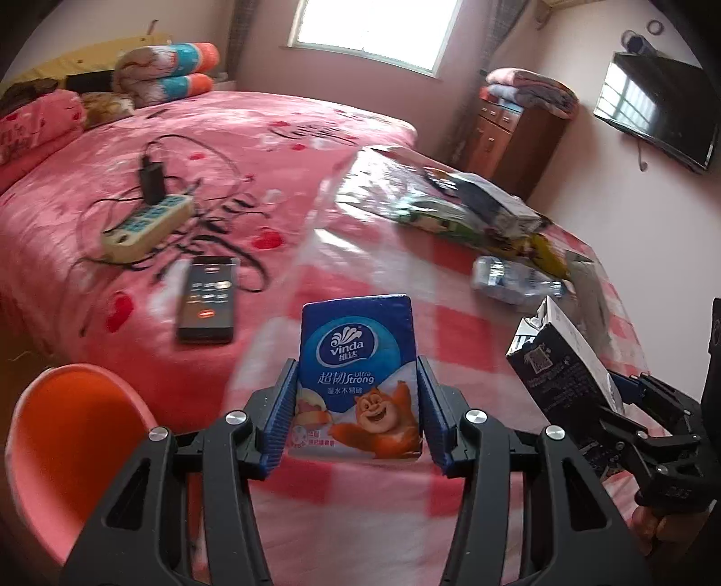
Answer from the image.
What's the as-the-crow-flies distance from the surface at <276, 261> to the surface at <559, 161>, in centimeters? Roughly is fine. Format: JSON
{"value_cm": 164}
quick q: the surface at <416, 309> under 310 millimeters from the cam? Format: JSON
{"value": true}
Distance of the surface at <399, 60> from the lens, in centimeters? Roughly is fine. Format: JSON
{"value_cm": 182}
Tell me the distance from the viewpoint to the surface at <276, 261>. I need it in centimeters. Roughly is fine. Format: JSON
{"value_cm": 36}
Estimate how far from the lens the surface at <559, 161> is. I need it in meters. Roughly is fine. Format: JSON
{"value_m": 1.12}
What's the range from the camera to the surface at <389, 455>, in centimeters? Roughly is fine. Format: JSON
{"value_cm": 9}
